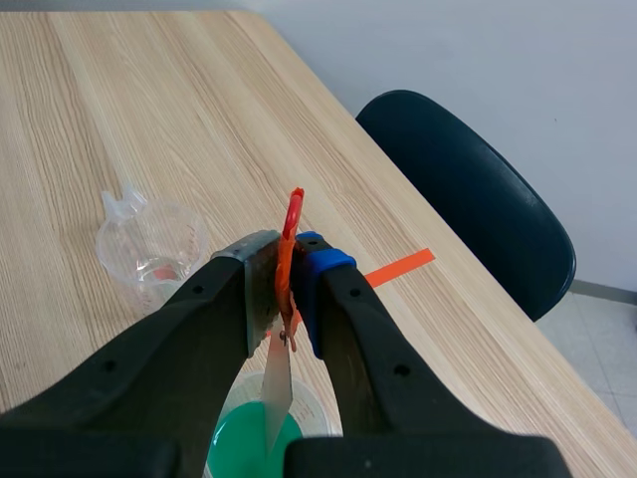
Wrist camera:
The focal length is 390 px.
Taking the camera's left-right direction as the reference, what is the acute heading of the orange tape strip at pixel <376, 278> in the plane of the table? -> About 31 deg
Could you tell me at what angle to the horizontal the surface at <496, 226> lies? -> About 59 deg
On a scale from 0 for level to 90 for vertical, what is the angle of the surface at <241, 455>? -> About 14 deg
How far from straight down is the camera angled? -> About 39 deg
